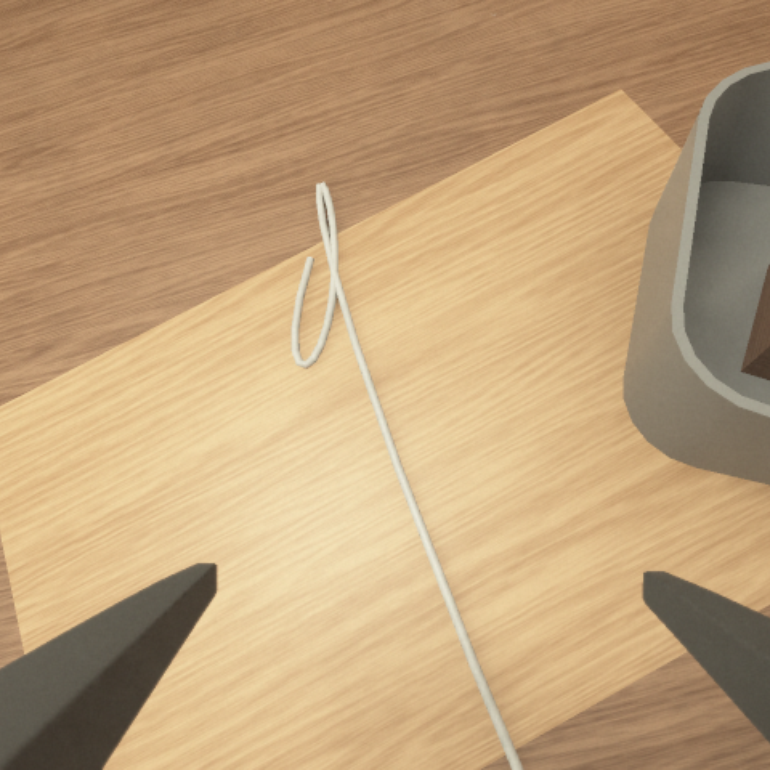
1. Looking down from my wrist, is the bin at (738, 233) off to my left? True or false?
false
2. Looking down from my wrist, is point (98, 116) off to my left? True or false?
true
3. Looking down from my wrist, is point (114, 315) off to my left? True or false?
true
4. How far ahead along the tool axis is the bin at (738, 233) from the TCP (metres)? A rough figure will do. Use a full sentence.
Along where the gripper points, the separation between its tips and the bin at (738, 233) is 0.14 metres.
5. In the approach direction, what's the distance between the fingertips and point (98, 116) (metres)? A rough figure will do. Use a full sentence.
Projected onto the approach axis, the distance from the fingertips to point (98, 116) comes to 0.25 metres.
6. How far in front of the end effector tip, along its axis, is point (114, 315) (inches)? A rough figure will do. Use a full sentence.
The remaining forward travel before the fingers are even with point (114, 315) is 7 inches.
